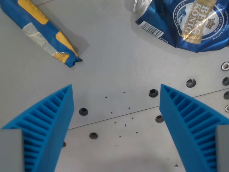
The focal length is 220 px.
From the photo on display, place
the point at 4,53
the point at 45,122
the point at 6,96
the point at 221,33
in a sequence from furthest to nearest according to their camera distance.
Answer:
1. the point at 6,96
2. the point at 4,53
3. the point at 221,33
4. the point at 45,122

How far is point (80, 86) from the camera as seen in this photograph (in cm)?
40.2

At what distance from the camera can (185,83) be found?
402 mm

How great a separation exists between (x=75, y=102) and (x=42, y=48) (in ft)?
0.38

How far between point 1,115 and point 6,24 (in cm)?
17.6

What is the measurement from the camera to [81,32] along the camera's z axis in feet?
1.18

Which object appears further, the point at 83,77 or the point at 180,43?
the point at 83,77

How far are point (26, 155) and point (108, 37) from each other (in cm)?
29.6

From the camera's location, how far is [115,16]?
0.35 m

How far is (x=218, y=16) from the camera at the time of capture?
12.47 inches

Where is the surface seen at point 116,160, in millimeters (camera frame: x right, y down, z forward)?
(2, 161, 480)

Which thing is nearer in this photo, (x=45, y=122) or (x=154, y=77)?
(x=45, y=122)

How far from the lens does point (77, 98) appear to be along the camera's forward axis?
0.41 m

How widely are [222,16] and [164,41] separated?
88 mm

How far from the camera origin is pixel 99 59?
1.249 feet

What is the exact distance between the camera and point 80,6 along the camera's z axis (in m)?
0.34

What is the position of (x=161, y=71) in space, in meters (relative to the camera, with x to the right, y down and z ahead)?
(0.083, -0.030, 0.391)
